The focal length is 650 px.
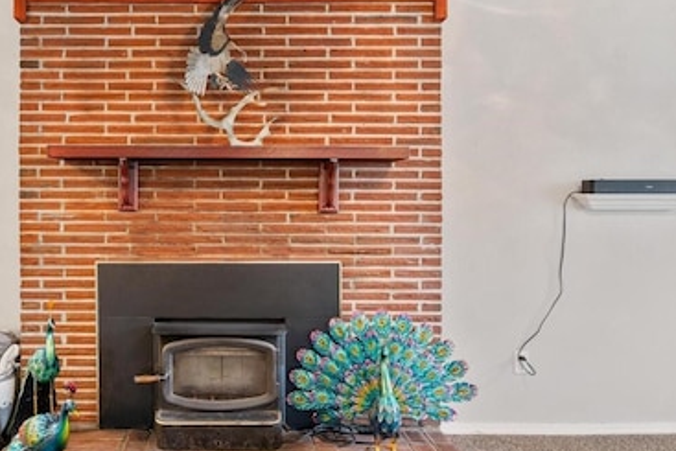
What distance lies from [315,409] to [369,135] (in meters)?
1.31

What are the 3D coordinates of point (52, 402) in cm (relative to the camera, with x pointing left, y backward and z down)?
(127, -279, 79)

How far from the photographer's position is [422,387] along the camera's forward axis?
2773mm

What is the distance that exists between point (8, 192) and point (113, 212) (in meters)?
0.57

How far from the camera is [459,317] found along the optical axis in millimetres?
3417

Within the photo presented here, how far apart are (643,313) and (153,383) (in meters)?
2.47

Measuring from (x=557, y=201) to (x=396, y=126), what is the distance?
92cm

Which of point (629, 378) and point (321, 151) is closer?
point (321, 151)

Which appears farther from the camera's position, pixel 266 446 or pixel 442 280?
pixel 442 280

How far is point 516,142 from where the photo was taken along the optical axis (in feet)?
11.2

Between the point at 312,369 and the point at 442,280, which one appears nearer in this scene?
the point at 312,369

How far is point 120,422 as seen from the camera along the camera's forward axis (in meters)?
3.00

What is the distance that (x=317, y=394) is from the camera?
2.79m

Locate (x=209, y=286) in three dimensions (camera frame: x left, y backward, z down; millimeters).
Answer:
(624, -3084, 291)

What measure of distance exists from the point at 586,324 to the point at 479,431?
762 mm

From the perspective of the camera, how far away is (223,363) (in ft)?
9.39

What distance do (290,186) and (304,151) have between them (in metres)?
0.30

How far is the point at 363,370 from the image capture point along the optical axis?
2757mm

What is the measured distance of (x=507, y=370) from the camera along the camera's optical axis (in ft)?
11.4

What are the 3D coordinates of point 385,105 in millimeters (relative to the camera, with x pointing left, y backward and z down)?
(-225, -3219, -589)

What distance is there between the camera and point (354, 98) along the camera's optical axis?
3192mm
